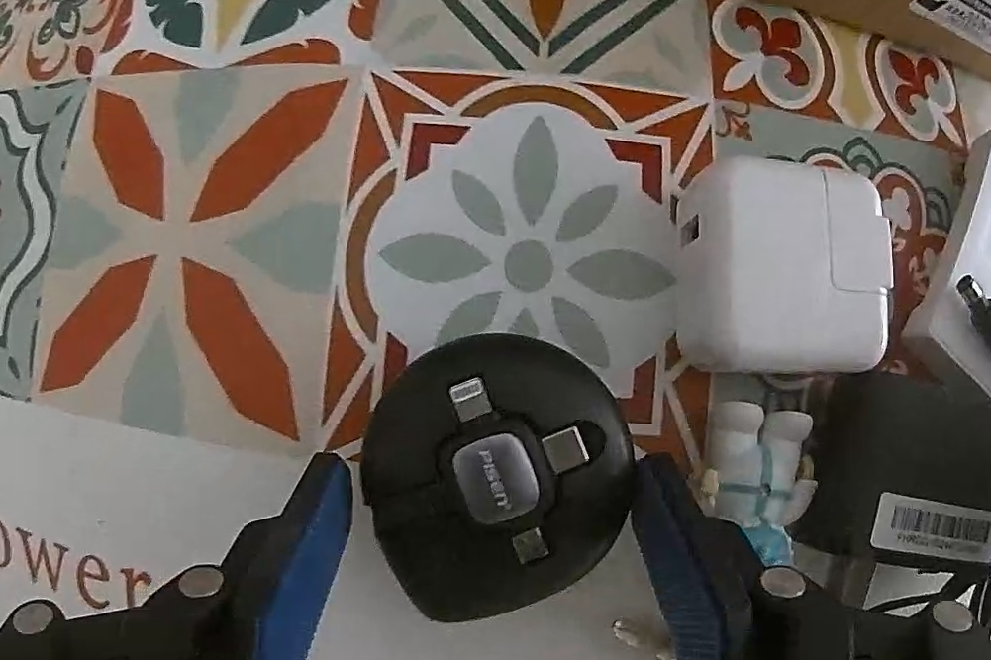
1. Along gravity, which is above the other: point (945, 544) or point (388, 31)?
Point (945, 544) is higher.
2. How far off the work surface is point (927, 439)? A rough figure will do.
Its height is 0.03 metres.
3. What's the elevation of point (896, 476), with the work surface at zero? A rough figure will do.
Its height is 0.03 metres.
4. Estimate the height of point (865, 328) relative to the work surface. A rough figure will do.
It's 0.03 metres up.
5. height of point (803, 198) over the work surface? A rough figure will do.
Its height is 0.03 metres.
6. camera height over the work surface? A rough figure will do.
It's 0.14 metres up.
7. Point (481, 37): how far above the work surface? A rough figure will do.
Its height is 0.00 metres.
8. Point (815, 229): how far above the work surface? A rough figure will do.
Its height is 0.03 metres.
